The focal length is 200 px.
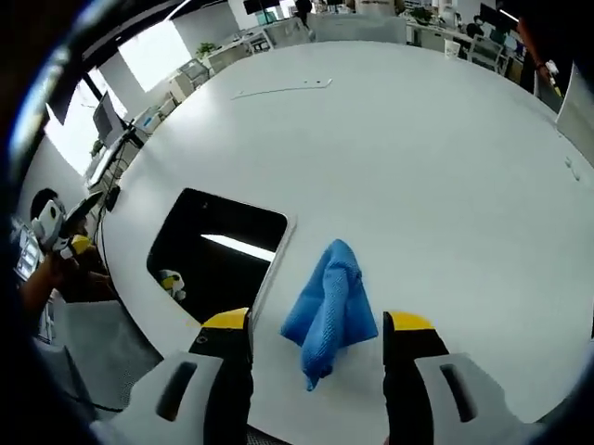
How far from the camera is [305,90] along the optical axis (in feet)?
1.170

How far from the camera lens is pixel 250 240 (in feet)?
0.676

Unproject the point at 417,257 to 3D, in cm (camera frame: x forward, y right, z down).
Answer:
(16.3, 10.4, 3.0)

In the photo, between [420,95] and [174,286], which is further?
[420,95]

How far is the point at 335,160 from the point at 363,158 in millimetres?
35

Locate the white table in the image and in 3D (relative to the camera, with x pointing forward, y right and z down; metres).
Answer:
(418,148), at (0.219, 0.149, -0.104)

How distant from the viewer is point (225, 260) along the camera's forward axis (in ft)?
0.664

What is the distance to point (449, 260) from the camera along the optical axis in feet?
0.499

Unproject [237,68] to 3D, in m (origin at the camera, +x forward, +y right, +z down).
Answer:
(0.674, -0.341, -0.767)

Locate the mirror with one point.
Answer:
[214, 252]

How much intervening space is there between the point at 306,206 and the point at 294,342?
14.1 cm

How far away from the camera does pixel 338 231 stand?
0.632 ft

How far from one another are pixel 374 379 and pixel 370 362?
19mm

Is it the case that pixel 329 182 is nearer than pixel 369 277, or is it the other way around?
pixel 369 277

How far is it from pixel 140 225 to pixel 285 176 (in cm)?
32.0

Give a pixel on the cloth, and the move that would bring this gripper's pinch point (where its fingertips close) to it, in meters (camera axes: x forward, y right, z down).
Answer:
[327, 311], offset (0.000, 0.003, 0.005)

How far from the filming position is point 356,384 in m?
0.124

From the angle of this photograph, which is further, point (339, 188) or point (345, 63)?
point (345, 63)

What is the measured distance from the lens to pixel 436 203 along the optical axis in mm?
180

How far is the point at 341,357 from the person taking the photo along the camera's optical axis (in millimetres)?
139
